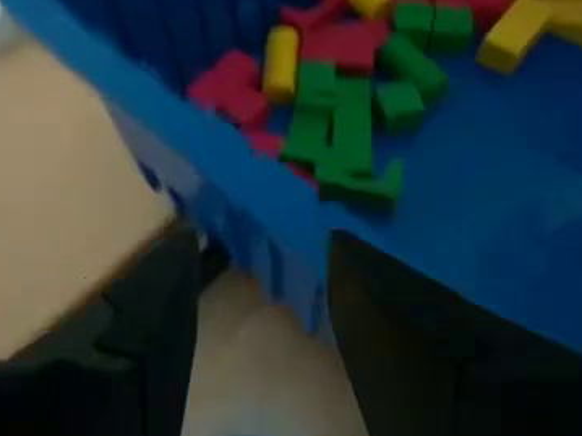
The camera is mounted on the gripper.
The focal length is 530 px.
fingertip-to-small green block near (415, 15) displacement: 15.6 cm to the right / 2.0 cm up / 36.5 cm forward
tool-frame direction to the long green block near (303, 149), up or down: down
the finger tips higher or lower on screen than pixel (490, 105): lower
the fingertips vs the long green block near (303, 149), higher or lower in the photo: lower
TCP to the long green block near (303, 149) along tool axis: 28.7 cm
